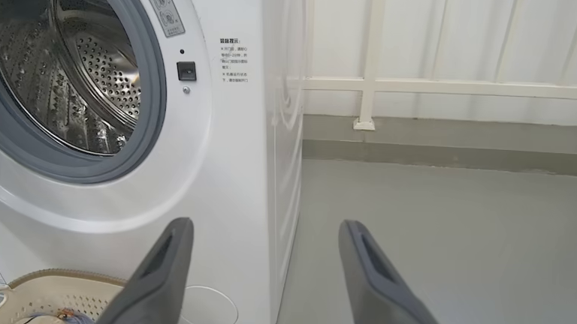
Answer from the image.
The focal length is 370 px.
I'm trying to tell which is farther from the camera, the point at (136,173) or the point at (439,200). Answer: the point at (439,200)
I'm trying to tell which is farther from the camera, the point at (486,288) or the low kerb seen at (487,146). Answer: the low kerb seen at (487,146)
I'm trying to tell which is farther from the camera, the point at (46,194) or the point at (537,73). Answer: the point at (537,73)
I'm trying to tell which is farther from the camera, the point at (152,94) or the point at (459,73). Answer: the point at (459,73)
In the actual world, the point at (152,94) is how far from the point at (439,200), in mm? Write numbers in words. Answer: eight hundred nineteen millimetres
